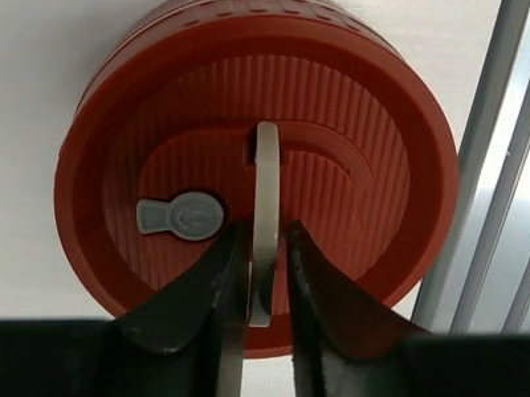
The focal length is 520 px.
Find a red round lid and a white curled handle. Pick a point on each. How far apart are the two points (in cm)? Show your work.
Red round lid: at (233, 54), depth ≈ 12.6 cm
White curled handle: at (266, 203), depth ≈ 12.6 cm
Gap across the image ≈ 3.7 cm
Depth gap = 12.6 − 12.6 = 0.0 cm
Distance = √(gap across the image² + depth gap²) = √(3.7² + 0.0²) = 3.7 cm
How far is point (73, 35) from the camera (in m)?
0.177
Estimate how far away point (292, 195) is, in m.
0.145
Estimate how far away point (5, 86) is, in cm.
18.3
